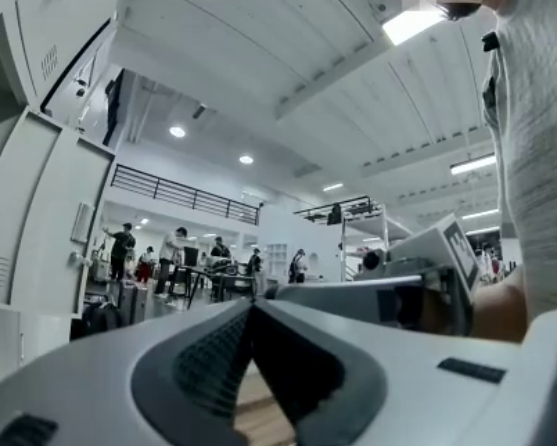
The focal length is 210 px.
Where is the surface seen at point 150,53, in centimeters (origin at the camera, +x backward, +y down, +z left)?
(-118.4, -138.7, 101.1)

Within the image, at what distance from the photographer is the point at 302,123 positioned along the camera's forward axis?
2251 millimetres

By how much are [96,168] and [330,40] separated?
72.80 inches

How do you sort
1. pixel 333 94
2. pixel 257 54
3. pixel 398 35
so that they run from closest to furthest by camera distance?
pixel 398 35 < pixel 257 54 < pixel 333 94

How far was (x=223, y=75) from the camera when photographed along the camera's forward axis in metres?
1.619

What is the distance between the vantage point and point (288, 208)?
5.421 meters

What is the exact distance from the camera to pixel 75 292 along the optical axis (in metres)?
0.330

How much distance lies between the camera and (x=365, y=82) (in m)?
1.679

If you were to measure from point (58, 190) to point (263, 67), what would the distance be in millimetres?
1869

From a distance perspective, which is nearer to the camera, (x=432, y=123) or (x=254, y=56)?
(x=254, y=56)

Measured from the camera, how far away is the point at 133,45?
3.560 ft

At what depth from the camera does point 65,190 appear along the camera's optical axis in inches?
12.35

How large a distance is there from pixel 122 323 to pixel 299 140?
2.506 meters

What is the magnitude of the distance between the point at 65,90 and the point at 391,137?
3.001 meters

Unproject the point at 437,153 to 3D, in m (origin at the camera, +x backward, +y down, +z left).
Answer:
(-2.406, -0.869, -2.132)

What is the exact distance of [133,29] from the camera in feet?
3.395

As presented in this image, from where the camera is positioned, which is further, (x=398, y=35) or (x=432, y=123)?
(x=432, y=123)

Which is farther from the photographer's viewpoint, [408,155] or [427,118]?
[408,155]

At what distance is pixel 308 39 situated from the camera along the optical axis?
131.5 cm

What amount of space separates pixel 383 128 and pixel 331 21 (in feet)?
4.703

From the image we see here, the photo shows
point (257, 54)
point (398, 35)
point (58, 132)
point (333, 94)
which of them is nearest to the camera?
point (58, 132)

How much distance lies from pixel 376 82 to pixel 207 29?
156.9cm

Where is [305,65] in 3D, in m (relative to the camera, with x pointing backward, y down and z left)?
(-1.564, -1.375, -0.279)
